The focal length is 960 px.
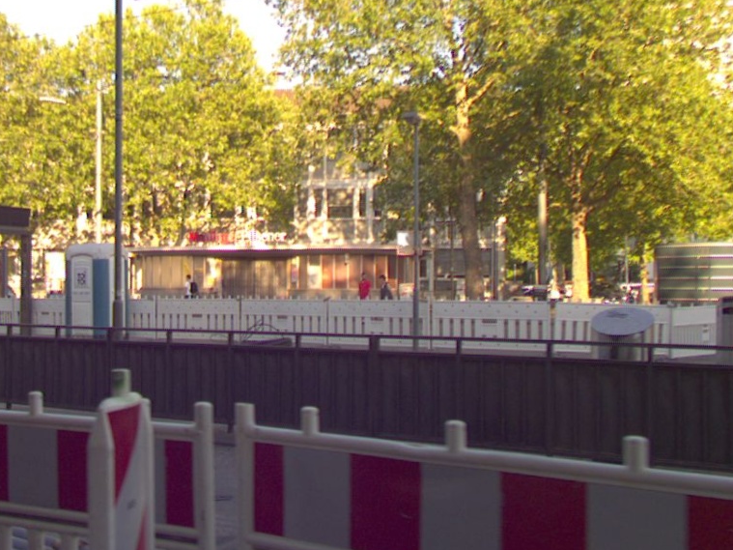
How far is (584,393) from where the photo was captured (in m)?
7.74

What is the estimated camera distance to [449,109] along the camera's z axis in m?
37.9

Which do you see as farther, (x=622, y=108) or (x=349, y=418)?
(x=622, y=108)

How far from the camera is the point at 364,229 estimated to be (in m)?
62.1

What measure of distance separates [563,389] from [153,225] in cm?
4873

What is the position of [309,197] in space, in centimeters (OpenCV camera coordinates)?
(-371, -478, 6197)

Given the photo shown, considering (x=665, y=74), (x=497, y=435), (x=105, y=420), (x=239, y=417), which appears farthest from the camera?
(x=665, y=74)

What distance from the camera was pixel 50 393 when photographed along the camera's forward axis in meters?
9.74

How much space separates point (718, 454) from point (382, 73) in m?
29.1

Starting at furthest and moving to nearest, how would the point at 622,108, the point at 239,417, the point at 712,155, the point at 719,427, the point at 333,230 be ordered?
1. the point at 333,230
2. the point at 712,155
3. the point at 622,108
4. the point at 239,417
5. the point at 719,427

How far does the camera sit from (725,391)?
24.2 feet

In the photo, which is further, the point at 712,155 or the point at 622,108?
the point at 712,155

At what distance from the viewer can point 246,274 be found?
42.8 metres

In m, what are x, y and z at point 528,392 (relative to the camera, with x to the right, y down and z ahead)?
(1.20, 0.89, 7.88)

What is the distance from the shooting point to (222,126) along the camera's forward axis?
51.5 m

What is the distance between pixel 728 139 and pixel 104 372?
39416 mm

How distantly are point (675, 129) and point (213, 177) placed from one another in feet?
103

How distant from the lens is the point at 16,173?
46.6m

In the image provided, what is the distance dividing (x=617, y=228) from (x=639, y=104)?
78.2 ft

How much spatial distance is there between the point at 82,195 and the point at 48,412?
43.1 meters

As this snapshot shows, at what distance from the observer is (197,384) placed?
904cm

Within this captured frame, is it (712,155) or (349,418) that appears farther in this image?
(712,155)

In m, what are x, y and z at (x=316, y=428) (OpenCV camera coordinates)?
(-0.46, 1.31, 8.59)
